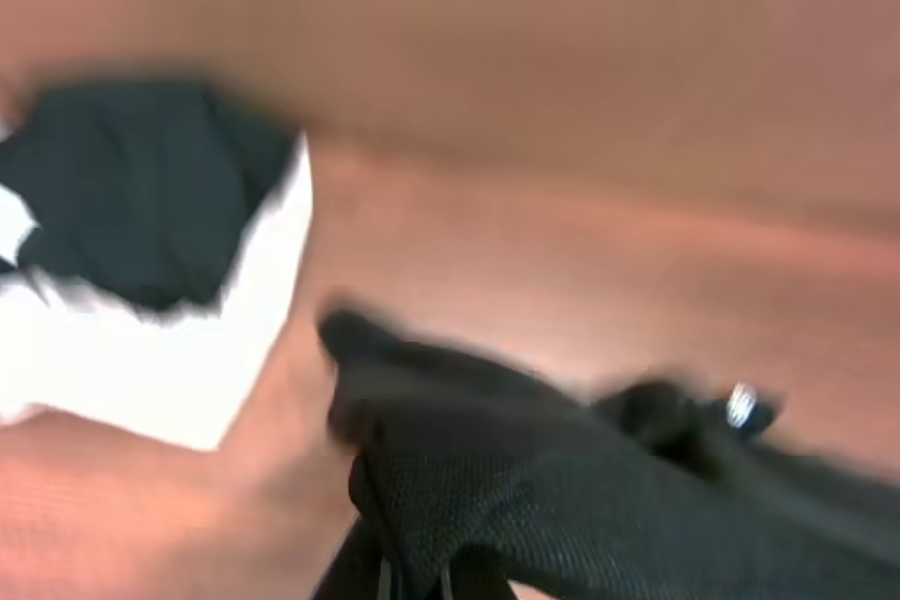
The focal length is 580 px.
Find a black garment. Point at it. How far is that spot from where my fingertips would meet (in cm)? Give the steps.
Where the fingertips would meet: at (415, 526), depth ≈ 9.5 cm
Black garment: at (141, 161), depth ≈ 42.4 cm
Ahead = object depth - fingertip depth = 42.4 - 9.5 = 32.9 cm
Right of the fingertips ≈ -20.5 cm
Down from the fingertips ≈ -15.2 cm
Total distance = sqrt(ahead^2 + right^2 + down^2) = sqrt(32.9^2 + (-20.5)^2 + (-15.2)^2) = 41.6 cm
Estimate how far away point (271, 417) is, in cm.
52.6
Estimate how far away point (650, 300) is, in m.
0.608
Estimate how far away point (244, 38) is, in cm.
49.6
